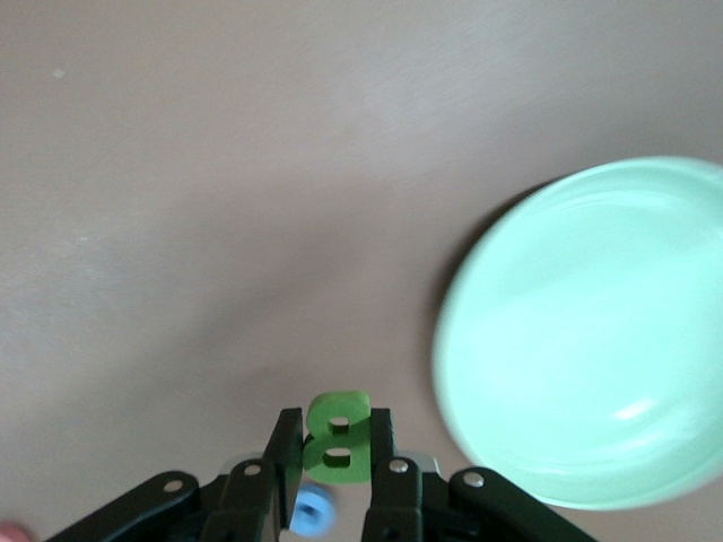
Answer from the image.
[request] From where this photo was taken, how far away is the mint green plate at 588,339?
[reply] ~0.252 m
[request] If I'm looking through this camera, how far away is the spot at 611,267?
[reply] ~0.242 m
[request] The mint green plate at 588,339 is how far from the spot at 32,296?
[reply] ~0.311 m
[request] Need depth of the spot at 113,504 from the camera.
[reply] ~0.102 m
[request] Camera-to-spot at 32,296 range?
[reply] ~0.234 m
